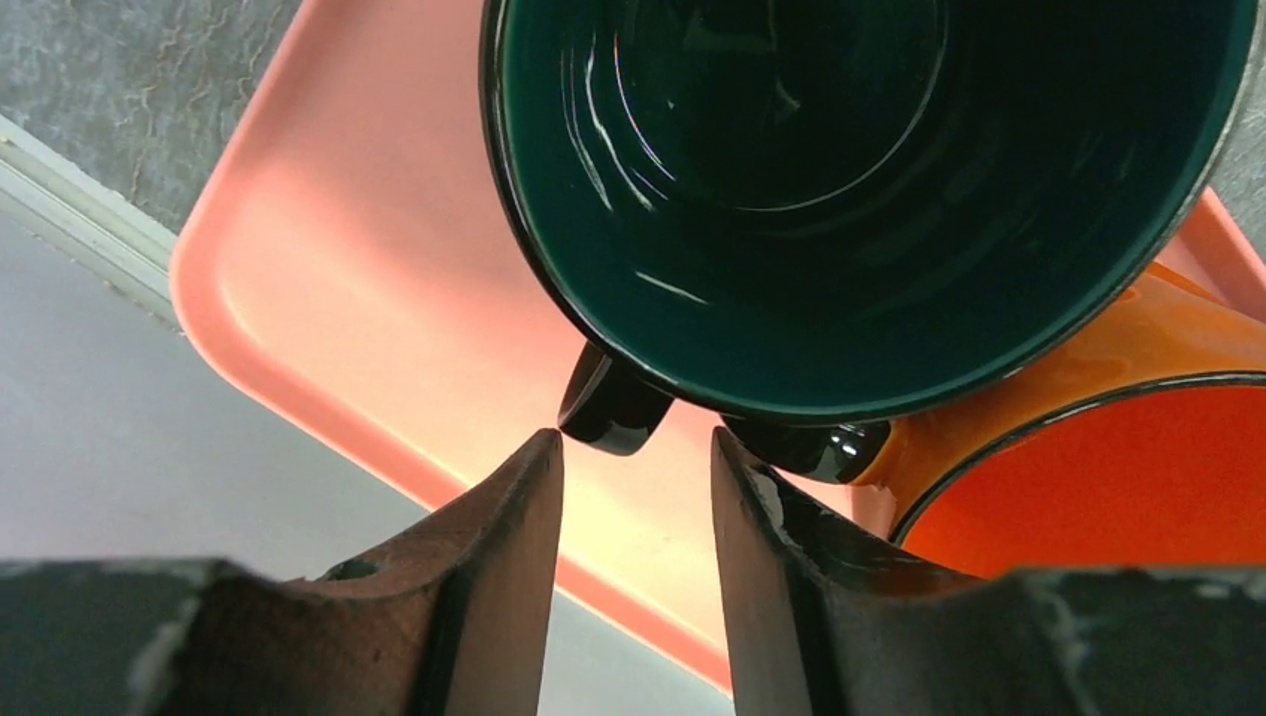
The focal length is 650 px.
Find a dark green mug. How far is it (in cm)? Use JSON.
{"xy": [841, 193], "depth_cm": 13.8}
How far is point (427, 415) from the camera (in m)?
0.21
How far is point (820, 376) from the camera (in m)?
0.10
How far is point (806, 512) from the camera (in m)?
0.10
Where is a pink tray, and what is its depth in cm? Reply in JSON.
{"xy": [366, 312], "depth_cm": 19.2}
